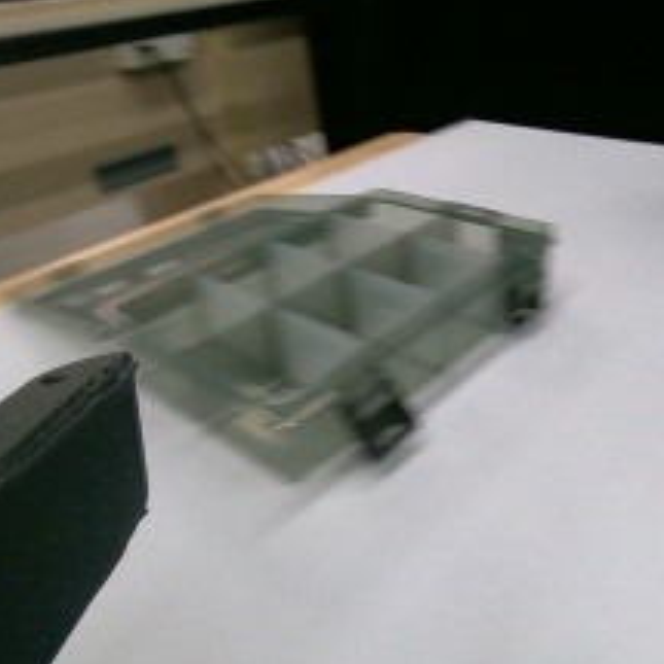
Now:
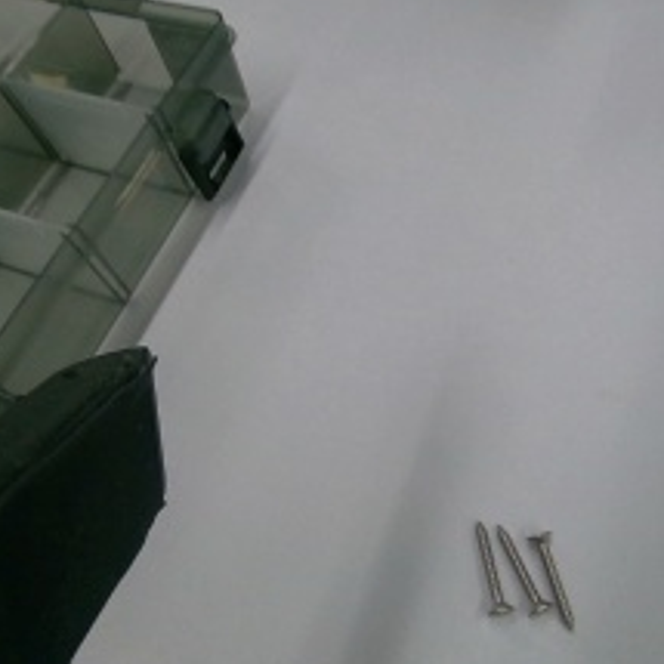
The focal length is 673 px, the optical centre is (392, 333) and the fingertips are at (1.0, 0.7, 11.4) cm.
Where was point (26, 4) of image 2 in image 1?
[415, 213]
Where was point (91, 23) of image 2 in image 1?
[454, 225]
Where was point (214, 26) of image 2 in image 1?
[543, 233]
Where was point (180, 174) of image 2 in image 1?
[500, 305]
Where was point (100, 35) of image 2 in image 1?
[456, 235]
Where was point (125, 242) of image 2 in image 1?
[443, 341]
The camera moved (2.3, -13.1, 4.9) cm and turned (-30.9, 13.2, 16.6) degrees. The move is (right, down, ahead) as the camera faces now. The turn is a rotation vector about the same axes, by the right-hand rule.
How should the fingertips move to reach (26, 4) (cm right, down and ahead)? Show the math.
In image 1: (415, 213)
Lens distortion: small
Corrected for the turn = (415, 213) rotated by (30.9, -13.2, -16.6) degrees = (125, -234)
Disparity in y = -234 - 4 = -238 px
Pixels from centre = -234 - 333 = -567 px
Depth = (focal length * move down - pixels from centre * move ahead) / disparity = (673 * (-13.1) - (-567) * 4.9) / (-238) = (-8816.3 - (-2778.3)) / (-238) = -6038 / (-238) = 25.4 cm
Right of the camera ≈ -14.0 cm
Down from the camera ≈ -12.6 cm
Offset = (right, down, depth) - fingertips = (-14.0, -12.6, 25.4) - (1.0, 0.7, 11.4) = (-15.0, -13.3, 14.0) cm
Between the fingers? no
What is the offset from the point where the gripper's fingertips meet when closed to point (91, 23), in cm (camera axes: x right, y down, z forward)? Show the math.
In image 1: (454, 225)
Lens distortion: small
Corrected for the turn = (454, 225) rotated by (30.9, -13.2, -16.6) degrees = (182, -225)
Disparity in y = -225 - 23 = -248 px
Pixels from centre = -225 - 333 = -558 px
Depth = (focal length * move down - pixels from centre * move ahead) / disparity = (673 * (-13.1) - (-558) * 4.9) / (-248) = (-8816.3 - (-2734.2)) / (-248) = -6082.1 / (-248) = 24.5 cm
Right of the camera ≈ -11.1 cm
Down from the camera ≈ -11.5 cm
Offset = (right, down, depth) - fingertips = (-11.1, -11.5, 24.5) - (1.0, 0.7, 11.4) = (-12.1, -12.2, 13.1) cm
Between the fingers? no
